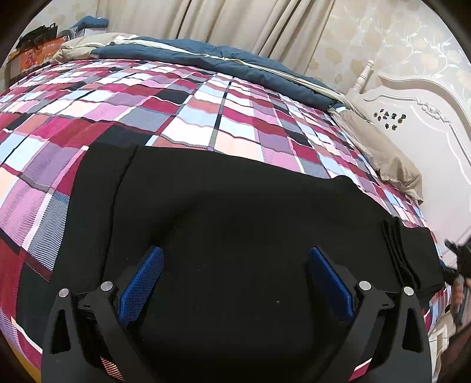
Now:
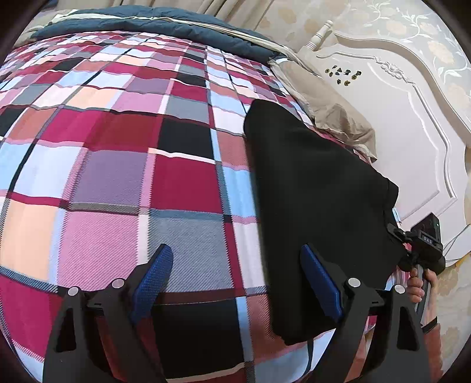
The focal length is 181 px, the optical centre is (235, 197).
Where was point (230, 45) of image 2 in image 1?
[297, 93]
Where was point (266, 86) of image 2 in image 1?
[338, 139]
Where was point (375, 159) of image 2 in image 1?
[422, 201]
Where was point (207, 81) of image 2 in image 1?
[308, 140]
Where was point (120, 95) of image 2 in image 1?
[262, 150]
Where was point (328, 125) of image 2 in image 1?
[389, 176]
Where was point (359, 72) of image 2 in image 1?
[404, 115]
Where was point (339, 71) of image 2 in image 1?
[386, 115]
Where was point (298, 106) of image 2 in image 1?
[364, 159]
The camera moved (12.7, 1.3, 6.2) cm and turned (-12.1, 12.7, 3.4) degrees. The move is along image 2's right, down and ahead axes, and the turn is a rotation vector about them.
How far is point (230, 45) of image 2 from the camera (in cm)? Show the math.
Same point in image 1: (297, 93)
Lens distortion: too large to triangulate
Depth ≈ 57.4 cm
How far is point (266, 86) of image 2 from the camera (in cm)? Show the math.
Same point in image 1: (338, 139)
Lens distortion: too large to triangulate
Depth ≈ 47.4 cm
